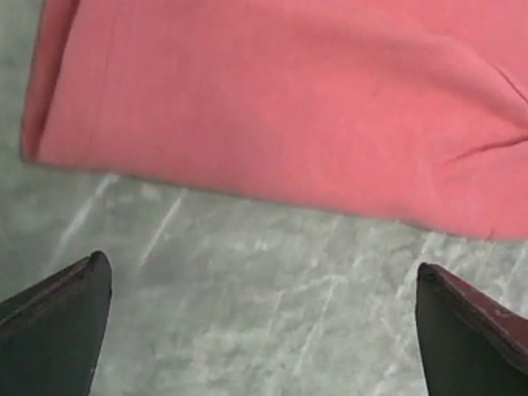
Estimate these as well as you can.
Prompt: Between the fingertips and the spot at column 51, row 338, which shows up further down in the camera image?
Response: the spot at column 51, row 338

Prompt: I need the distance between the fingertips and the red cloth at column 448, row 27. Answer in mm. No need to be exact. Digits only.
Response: 226

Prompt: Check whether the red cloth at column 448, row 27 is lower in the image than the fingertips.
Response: no

